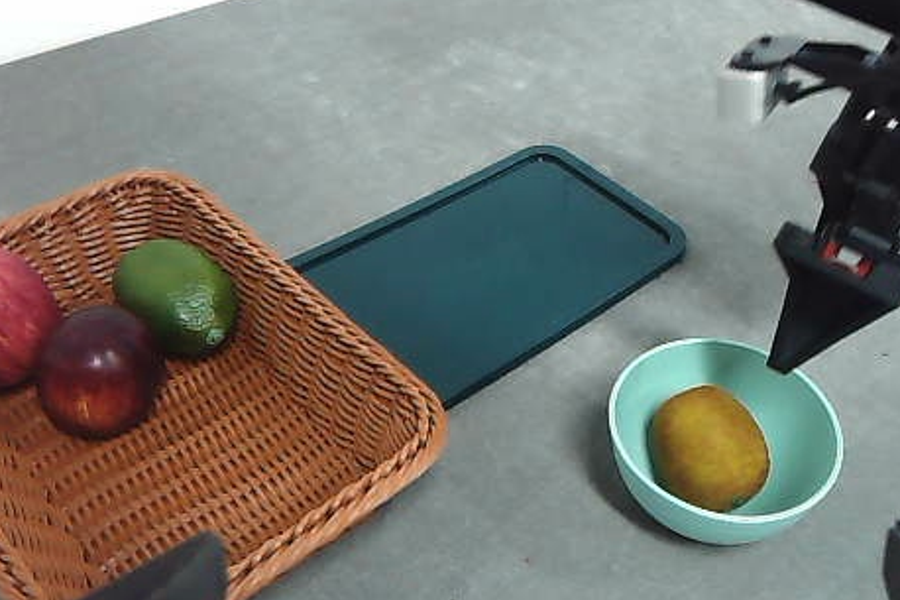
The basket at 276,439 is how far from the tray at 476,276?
About 17.8 cm.
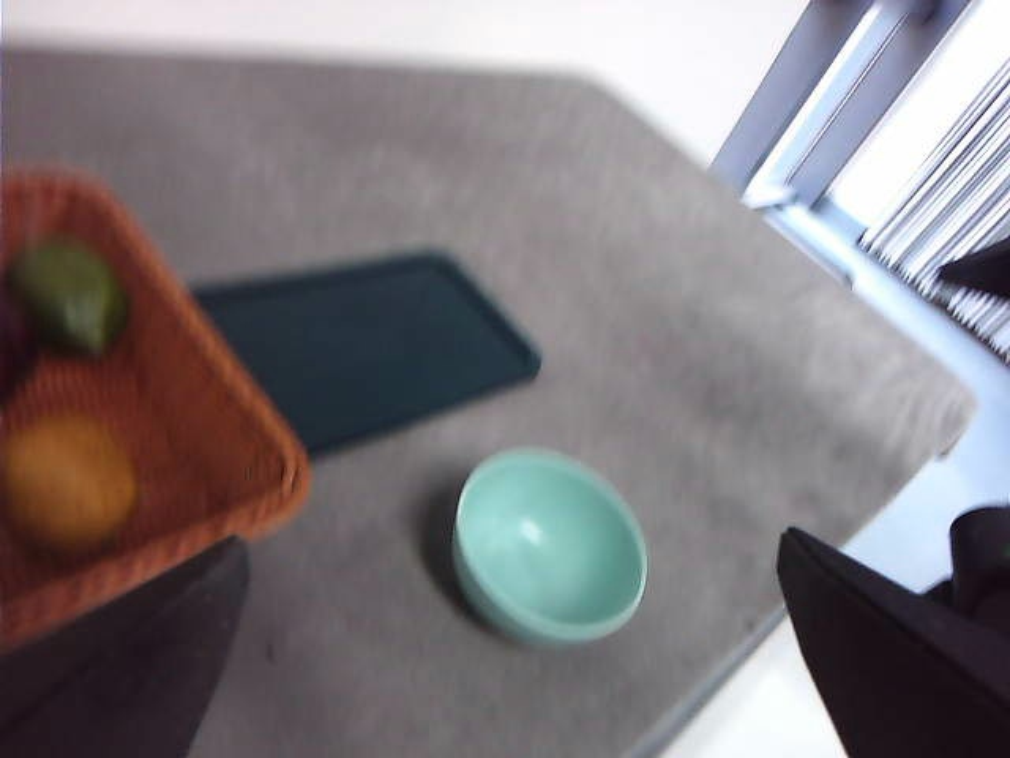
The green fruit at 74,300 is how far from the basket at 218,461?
About 11.8 cm.
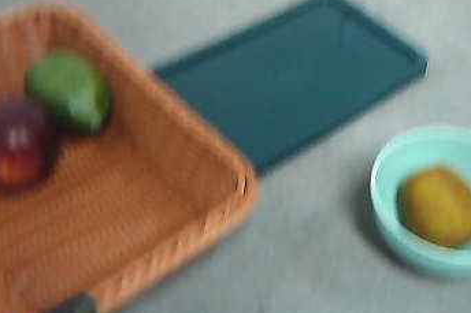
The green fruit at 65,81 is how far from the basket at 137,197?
About 10.7 cm.
